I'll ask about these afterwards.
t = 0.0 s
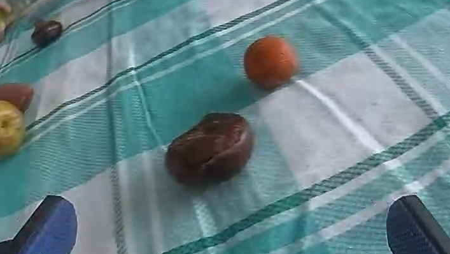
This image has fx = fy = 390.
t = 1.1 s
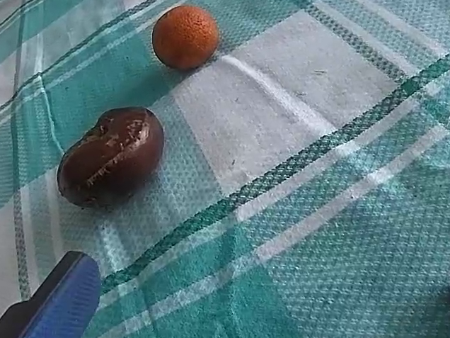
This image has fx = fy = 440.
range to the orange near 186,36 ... 0.193 m.
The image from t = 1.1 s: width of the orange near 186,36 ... 0.032 m.
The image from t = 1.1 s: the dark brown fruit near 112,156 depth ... 0.150 m.
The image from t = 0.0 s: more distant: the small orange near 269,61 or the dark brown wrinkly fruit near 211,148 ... The small orange.
